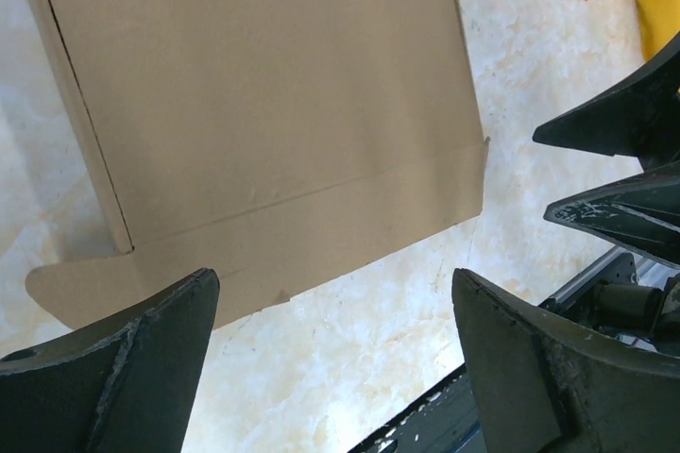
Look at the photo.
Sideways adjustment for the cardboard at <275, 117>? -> 31 millimeters to the left.
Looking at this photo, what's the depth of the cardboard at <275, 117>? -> 220 millimeters.
